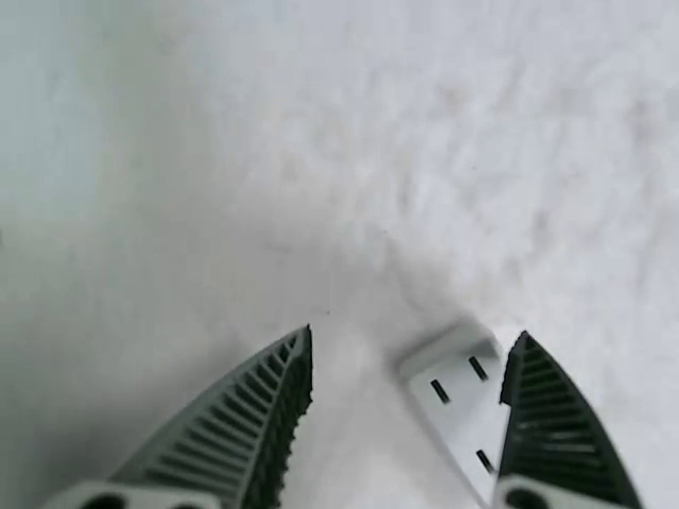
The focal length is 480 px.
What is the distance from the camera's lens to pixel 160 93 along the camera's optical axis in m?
0.17

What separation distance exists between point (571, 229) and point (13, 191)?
0.19m

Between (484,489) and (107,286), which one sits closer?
(484,489)

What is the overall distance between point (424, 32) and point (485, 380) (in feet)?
0.38

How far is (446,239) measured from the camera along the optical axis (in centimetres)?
15.5

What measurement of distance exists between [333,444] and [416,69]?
126mm

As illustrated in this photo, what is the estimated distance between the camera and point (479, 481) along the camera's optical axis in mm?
145

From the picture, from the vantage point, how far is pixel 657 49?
0.15 metres

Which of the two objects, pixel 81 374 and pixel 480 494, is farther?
pixel 81 374

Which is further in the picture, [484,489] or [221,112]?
[221,112]

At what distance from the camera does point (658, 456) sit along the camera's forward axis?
5.59 inches

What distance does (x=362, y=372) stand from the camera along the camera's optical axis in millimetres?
155

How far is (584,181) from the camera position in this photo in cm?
15.0

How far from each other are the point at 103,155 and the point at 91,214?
0.02 m

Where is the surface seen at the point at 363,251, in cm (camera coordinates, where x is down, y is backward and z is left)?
(-0.1, -15.8, -0.7)

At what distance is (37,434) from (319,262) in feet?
0.38

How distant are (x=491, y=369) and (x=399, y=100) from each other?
0.300ft

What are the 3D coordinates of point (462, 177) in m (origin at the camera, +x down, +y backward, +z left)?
(-0.025, -0.155, -0.039)

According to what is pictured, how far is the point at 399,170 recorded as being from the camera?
0.518 feet

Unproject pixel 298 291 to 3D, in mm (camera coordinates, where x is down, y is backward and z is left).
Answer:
(12, -160, 14)

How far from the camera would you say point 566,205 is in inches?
5.92
